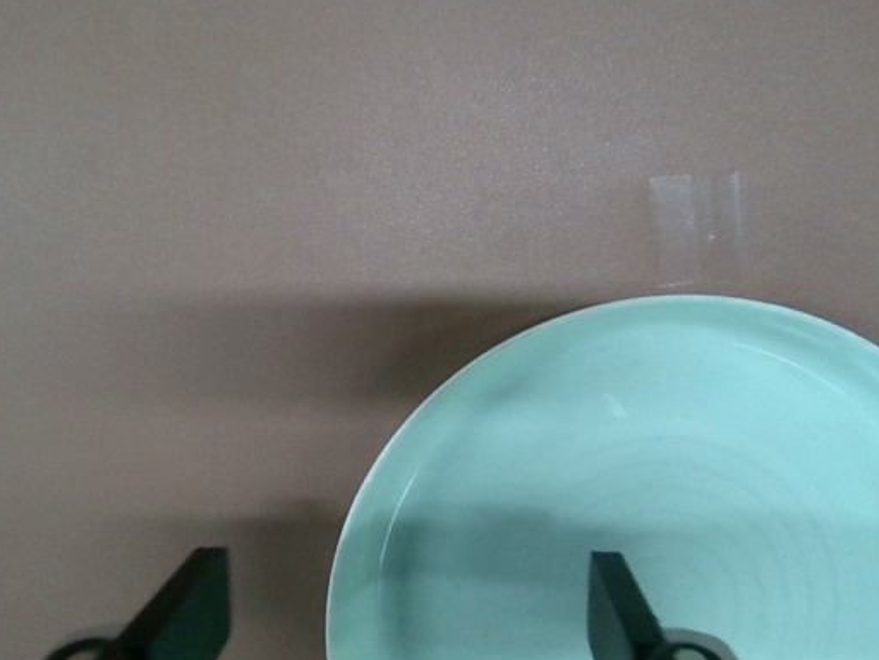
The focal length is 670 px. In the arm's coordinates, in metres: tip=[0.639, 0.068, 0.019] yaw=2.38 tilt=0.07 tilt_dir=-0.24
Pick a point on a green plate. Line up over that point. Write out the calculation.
Green plate: at (792, 492)
Spot straight below the gripper: (420, 525)
Gap right in the image ≈ 0.105 m
Gap up in the image ≈ 0.009 m
Image right, in the arm's axes = (cos(yaw), sin(yaw)) = (cos(2.38), sin(2.38)) = (-0.724, 0.690)
Image up, in the arm's axes = (-sin(yaw), cos(yaw)) = (-0.690, -0.724)
Move = gap right · image right + gap up · image up = 0.105 · (-0.724, 0.690) + 0.009 · (-0.690, -0.724) = (-0.082, 0.066) m
Target = tip + move = (0.639, 0.068) + (-0.082, 0.066) = (0.557, 0.134) m
Distance to move = √((-0.082)² + 0.066²) = 0.105 m
Lined up before moving (within 0.02 m)? 0.105 ≥ 0.02, so no
